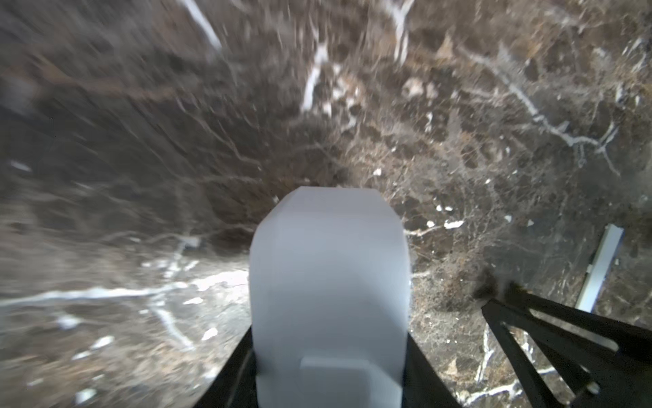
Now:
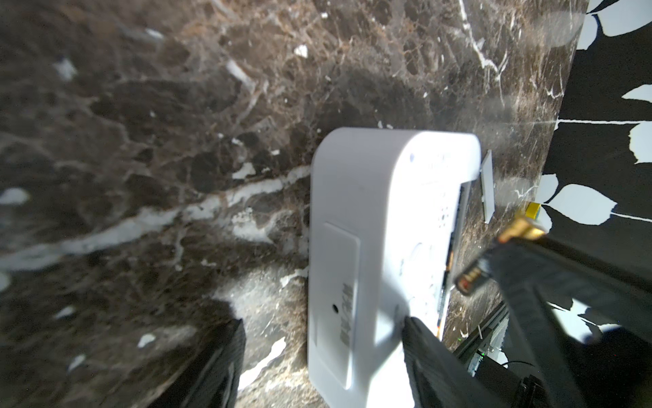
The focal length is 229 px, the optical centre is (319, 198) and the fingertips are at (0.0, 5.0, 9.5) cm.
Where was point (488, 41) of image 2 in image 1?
[576, 121]
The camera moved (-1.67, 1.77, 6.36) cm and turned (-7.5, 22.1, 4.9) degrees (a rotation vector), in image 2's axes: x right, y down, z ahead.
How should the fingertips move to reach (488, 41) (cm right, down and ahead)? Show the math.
Same point in image 1: (576, 121)
Lens distortion: small
With the camera's turn undone = (576, 121) rotated by (7.5, -22.1, -4.9) degrees = (432, 97)
Shift in x = 432 − 488 = -56 px
Pixels from centre = 432 − 319 = 113 px
Depth = (focal length × move right − pixels from centre × move ahead) / shift = (229 × (-1.67) − 113 × 6.36) / (-56) = (-382.43 − 718.68) / (-56) = -1101.11 / (-56) = 19.7 cm
Right of the camera ≈ 14.7 cm
Down from the camera ≈ -12.7 cm
From the fingertips = (right, down, depth) − fingertips = (14.7, -12.7, 19.7) − (0.0, 5.0, 9.5) = (14.7, -17.7, 10.2) cm
Between the fingers? no
